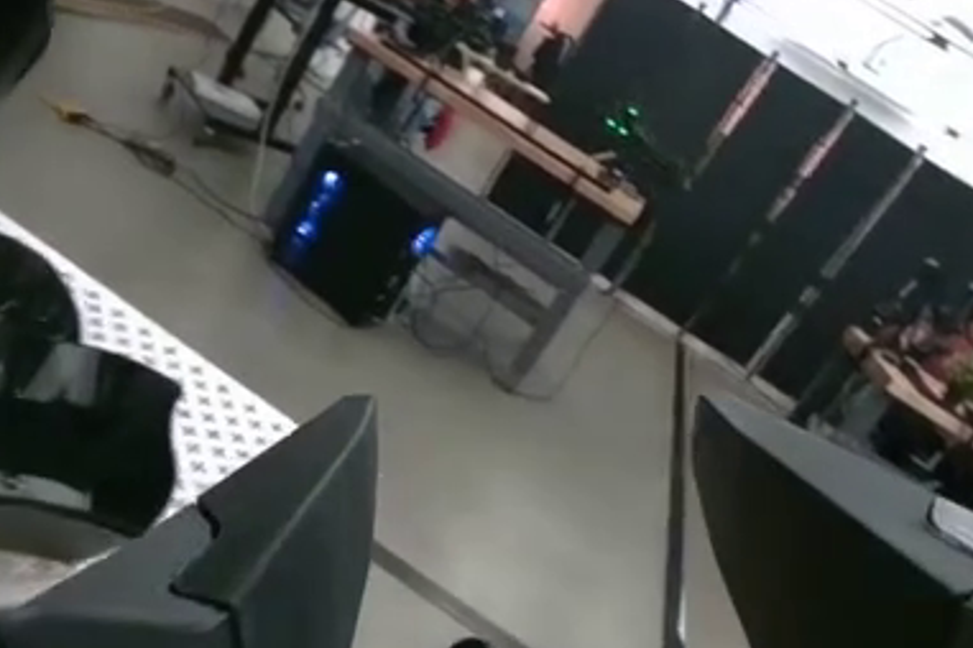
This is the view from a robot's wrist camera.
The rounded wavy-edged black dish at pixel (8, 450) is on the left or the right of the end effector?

left

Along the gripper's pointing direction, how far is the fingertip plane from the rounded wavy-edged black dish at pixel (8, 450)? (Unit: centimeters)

14.4

